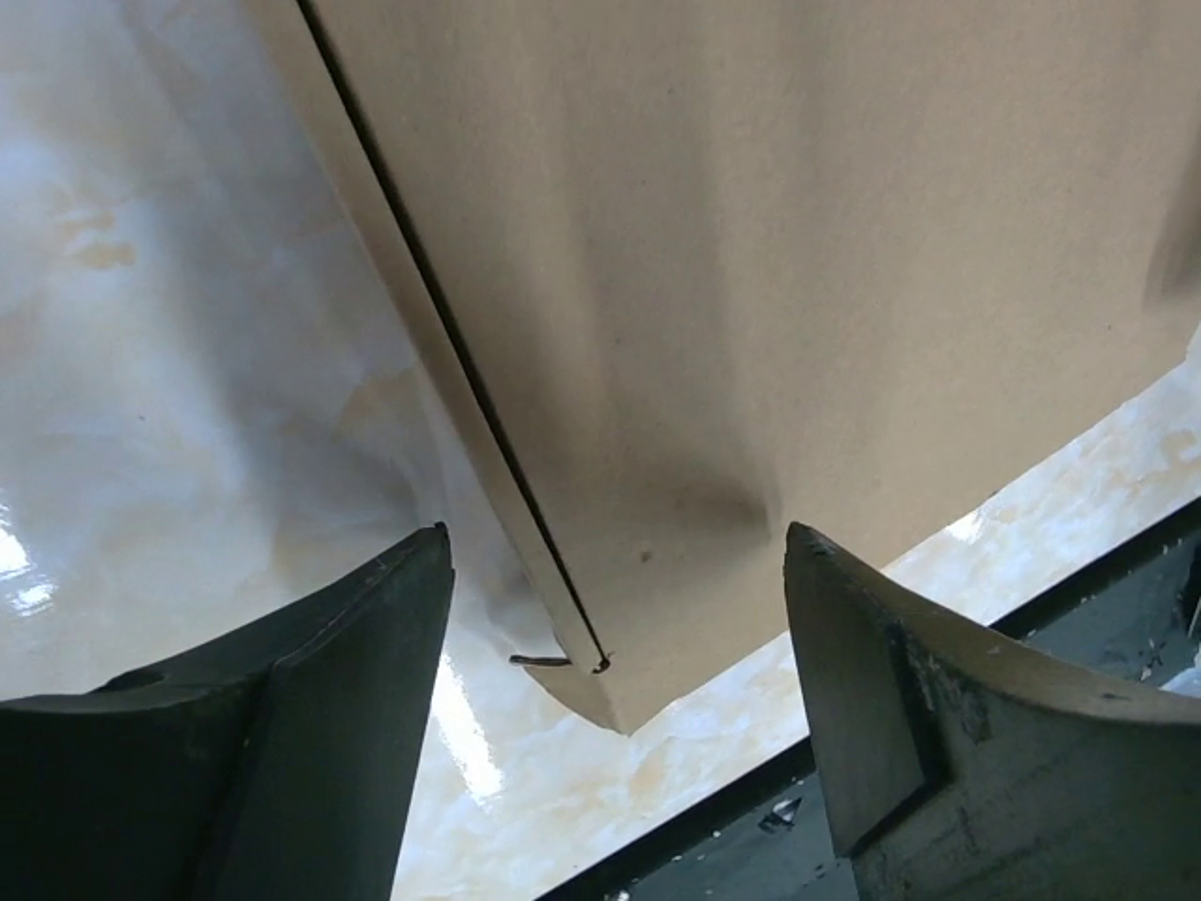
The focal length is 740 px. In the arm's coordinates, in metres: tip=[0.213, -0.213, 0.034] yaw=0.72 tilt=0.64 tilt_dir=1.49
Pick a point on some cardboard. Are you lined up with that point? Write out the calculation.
Cardboard: pixel (822, 261)
Where the gripper would land if it went straight down: (614, 546)
Error right in the picture ~ 0.035 m
Error up in the picture ~ 0.055 m
Picture right, in the arm's axes = (cos(yaw), sin(yaw)) = (cos(0.72), sin(0.72)) = (0.752, 0.659)
Picture up, in the arm's axes = (-sin(yaw), cos(yaw)) = (-0.659, 0.752)
Move = error right * picture right + error up * picture up = 0.035 * (0.752, 0.659) + 0.055 * (-0.659, 0.752) = (-0.010, 0.064) m
Target = tip + move = (0.213, -0.213) + (-0.010, 0.064) = (0.203, -0.149) m
Distance to move = sqrt((-0.010)**2 + 0.064**2) = 0.065 m
Lined up (within 0.02 m)? 0.065 >= 0.02, so no
